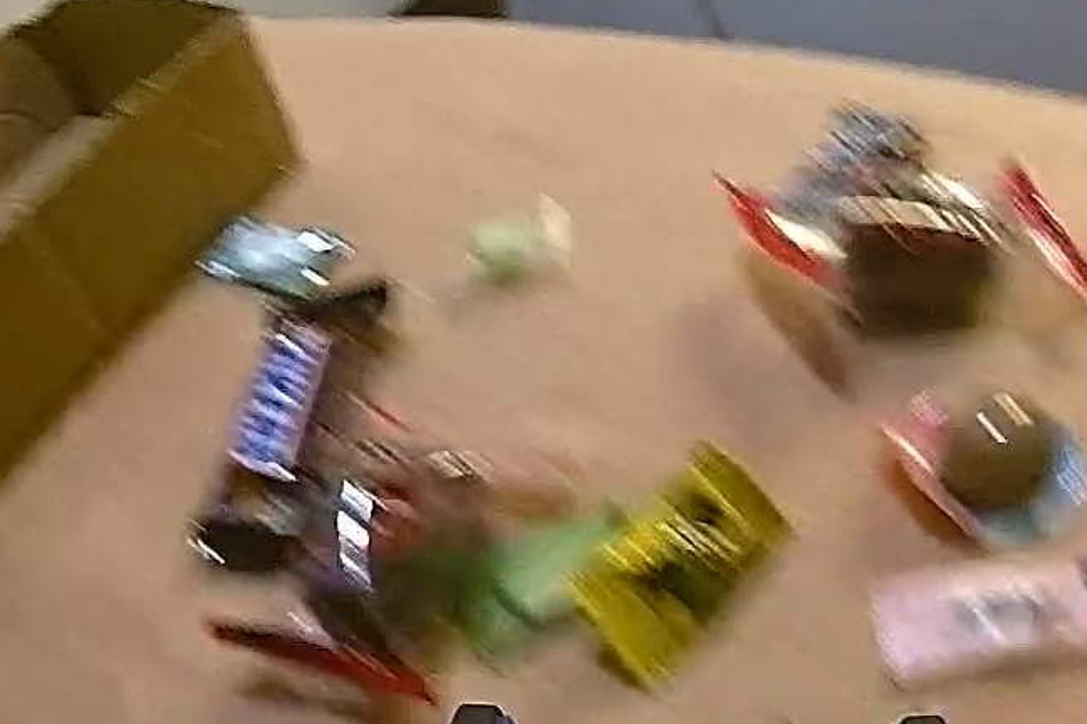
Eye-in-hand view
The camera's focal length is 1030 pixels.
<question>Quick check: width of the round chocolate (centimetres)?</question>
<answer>Measured across, the round chocolate comes to 2.5 centimetres.</answer>
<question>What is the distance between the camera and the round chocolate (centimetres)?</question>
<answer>The distance between the camera and the round chocolate comes out to 21.4 centimetres.</answer>
